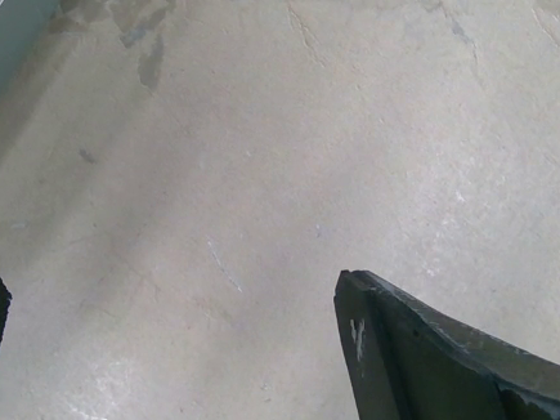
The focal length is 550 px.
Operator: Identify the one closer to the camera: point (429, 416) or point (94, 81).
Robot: Point (429, 416) is closer.
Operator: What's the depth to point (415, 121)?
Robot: Around 33.9 cm.
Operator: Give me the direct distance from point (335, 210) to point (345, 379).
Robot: Looks like 9.4 cm.
